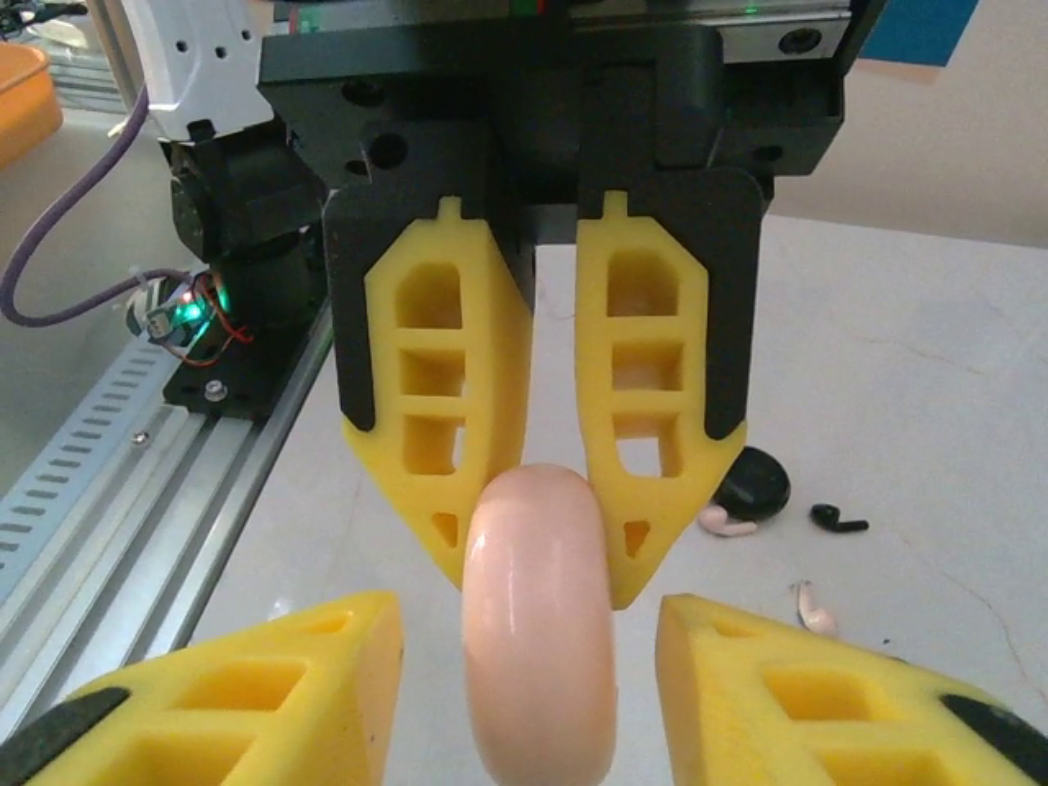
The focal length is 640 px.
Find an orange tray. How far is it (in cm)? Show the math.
Pixel: (30, 113)
Endpoints: (31, 48), (31, 148)
Size in the image = 148 - 48 = 100 px
Physical size ≈ 10.1 cm
Distance from the camera = focal length × physical size / size in the image = 640 × 10.1 / 100 = 64.6 cm
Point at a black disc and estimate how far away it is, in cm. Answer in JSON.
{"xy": [755, 490], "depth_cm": 36.6}
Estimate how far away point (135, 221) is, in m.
0.552
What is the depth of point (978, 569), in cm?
36.2
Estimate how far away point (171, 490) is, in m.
0.364
